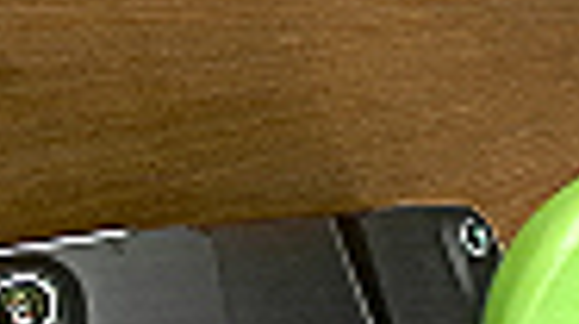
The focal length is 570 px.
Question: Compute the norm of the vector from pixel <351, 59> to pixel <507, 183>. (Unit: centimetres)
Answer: 37.5

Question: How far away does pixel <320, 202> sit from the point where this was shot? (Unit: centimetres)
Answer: 88.7

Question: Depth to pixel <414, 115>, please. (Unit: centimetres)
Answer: 99.6

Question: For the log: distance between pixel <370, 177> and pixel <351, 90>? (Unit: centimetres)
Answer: 15.8

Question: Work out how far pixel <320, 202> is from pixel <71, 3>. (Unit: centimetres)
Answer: 48.3

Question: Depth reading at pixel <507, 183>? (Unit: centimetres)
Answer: 102.1

